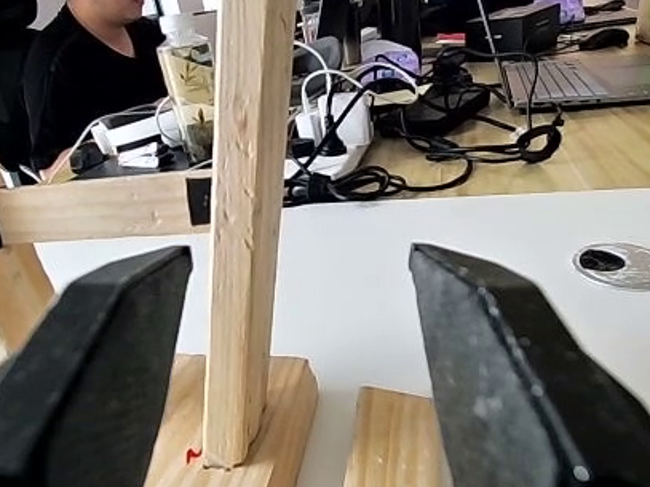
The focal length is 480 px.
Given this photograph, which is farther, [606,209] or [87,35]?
[87,35]

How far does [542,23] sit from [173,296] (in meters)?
1.304

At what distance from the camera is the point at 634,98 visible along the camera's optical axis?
0.676m

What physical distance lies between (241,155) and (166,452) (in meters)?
0.136

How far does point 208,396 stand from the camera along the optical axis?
0.190 meters

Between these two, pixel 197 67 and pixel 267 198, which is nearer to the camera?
pixel 267 198

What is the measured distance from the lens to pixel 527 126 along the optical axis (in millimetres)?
653

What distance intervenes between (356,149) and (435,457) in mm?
438

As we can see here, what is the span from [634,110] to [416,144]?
0.926 ft

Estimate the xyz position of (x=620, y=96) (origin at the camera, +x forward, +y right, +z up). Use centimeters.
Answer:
(68.5, 40.6, 20.3)

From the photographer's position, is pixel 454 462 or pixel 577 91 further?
pixel 577 91

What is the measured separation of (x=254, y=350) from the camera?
7.53 inches

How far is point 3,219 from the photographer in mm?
208

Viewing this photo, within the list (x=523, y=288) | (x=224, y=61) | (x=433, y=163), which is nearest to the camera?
(x=523, y=288)

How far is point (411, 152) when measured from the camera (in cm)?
62.3

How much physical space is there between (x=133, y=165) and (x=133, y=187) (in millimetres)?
531

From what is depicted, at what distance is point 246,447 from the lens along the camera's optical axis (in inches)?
7.87

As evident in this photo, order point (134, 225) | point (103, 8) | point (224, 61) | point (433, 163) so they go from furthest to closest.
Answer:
point (103, 8), point (433, 163), point (134, 225), point (224, 61)

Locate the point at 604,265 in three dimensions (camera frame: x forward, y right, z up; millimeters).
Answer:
(335, 185, -14)

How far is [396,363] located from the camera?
27.9 cm

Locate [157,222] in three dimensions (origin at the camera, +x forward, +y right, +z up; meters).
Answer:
(0.193, -0.068, 0.008)

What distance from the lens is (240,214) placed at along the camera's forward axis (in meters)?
0.167
